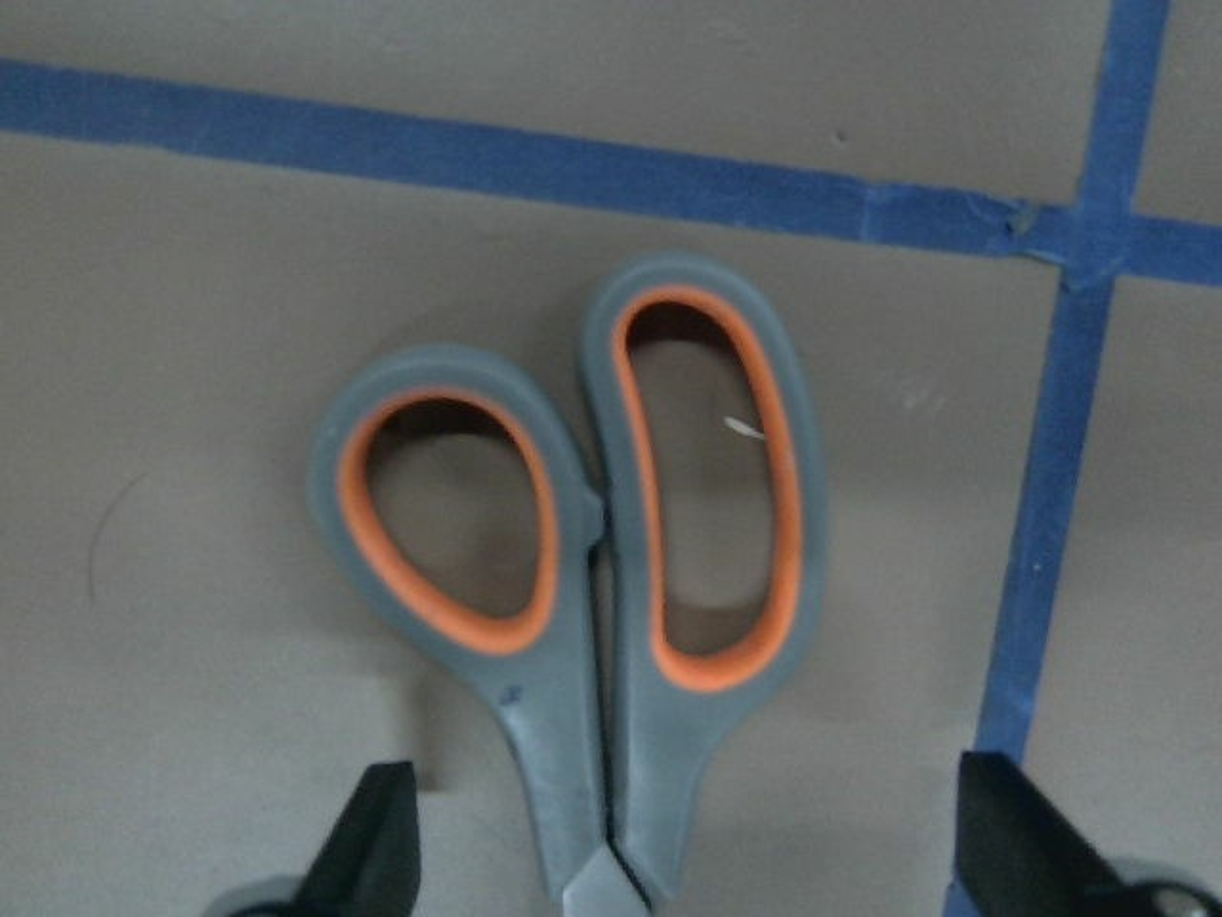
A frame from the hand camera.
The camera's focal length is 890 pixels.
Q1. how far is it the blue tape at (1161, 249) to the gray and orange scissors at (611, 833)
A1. approx. 136 mm

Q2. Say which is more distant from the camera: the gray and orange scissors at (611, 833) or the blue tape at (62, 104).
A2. the gray and orange scissors

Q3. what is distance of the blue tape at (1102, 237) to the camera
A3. approx. 147 mm

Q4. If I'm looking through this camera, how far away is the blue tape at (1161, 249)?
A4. approx. 149 mm

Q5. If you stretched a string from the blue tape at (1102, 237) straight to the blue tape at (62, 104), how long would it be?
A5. approx. 163 mm

